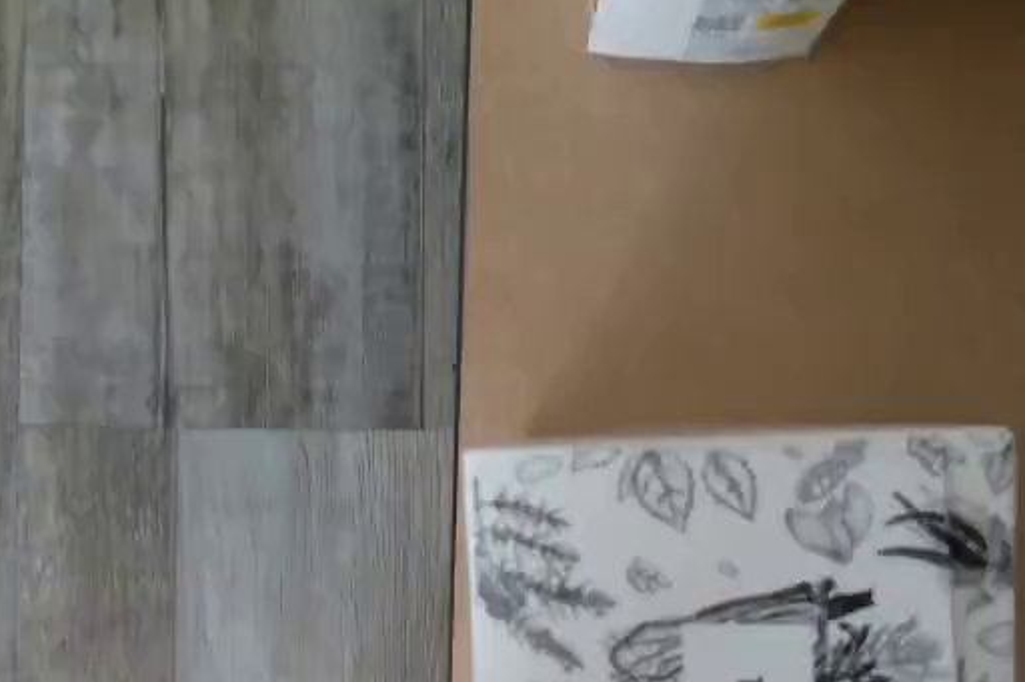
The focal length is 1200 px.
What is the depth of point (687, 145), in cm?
32.2
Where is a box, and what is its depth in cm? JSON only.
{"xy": [739, 659], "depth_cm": 13.7}
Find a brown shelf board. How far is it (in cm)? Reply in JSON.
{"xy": [689, 257], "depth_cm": 32.2}
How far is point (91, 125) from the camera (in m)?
0.41
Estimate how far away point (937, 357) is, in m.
0.32
